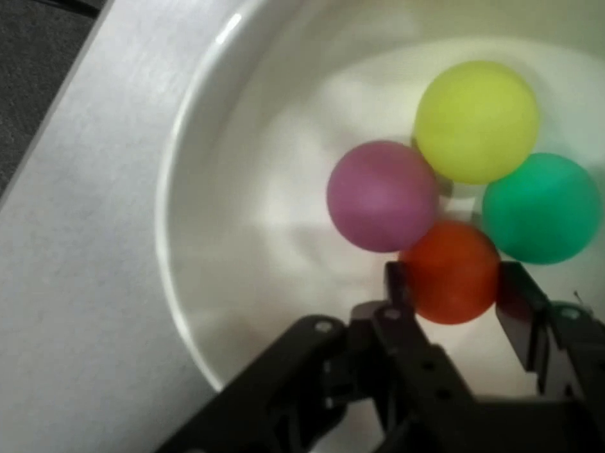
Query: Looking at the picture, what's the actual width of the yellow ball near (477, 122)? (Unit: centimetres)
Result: 4.0 cm, roughly.
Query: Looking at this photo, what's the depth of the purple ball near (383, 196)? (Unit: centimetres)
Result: The camera is 15.8 cm from the purple ball near (383, 196).
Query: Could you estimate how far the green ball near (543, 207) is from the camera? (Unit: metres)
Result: About 0.159 m from the camera.
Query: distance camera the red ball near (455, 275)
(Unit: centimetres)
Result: 16.3 cm, roughly.
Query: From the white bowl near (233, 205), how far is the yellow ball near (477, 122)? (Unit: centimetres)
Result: The distance is about 8.6 cm.
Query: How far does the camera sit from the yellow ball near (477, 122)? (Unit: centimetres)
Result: About 14.7 cm.
